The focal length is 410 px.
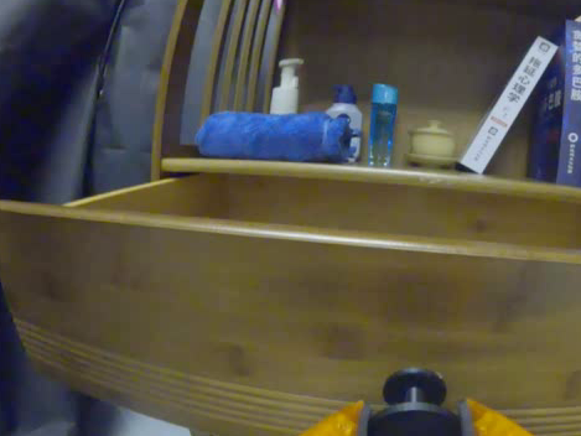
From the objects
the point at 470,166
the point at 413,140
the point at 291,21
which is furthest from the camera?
the point at 291,21

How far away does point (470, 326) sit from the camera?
0.137 metres

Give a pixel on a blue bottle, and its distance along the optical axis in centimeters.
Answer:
(383, 125), 61.4 centimeters

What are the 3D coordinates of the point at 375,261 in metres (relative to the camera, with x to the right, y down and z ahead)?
(0.031, 0.018, 0.145)

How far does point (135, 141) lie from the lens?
76.9cm

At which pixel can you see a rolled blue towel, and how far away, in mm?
(271, 136), 444 mm

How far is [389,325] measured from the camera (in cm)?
14.6

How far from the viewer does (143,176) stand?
0.778 metres

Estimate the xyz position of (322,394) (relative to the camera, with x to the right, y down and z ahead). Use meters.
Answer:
(0.010, 0.085, 0.157)

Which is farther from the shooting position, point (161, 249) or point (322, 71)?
point (322, 71)

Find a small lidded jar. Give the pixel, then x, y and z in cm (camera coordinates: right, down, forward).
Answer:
(432,143), at (21.1, -13.5, 58.3)

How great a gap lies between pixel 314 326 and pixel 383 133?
1.712ft

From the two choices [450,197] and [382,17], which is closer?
[450,197]

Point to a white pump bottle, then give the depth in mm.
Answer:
(286, 87), 638 mm

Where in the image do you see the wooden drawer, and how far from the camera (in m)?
(408, 307), 0.143 m

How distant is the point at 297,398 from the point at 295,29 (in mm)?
740

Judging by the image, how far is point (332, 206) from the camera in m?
0.425

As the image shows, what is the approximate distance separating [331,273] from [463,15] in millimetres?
716

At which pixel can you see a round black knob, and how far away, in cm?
(414, 390), 13.5 cm

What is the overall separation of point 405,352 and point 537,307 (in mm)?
56

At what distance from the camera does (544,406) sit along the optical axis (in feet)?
0.429

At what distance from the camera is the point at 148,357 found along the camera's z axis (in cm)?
18.3

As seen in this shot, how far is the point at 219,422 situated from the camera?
17.4 centimetres
